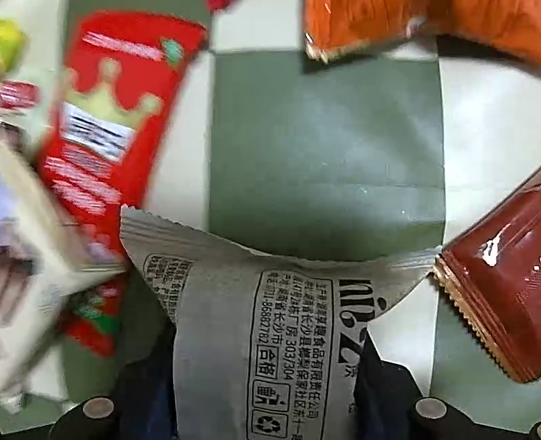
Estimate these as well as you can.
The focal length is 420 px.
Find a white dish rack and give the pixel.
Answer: Not found.
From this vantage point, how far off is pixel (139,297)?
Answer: 16 cm.
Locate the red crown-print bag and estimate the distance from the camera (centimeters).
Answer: (110,126), 16 cm
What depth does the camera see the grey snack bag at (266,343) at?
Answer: 9 cm.
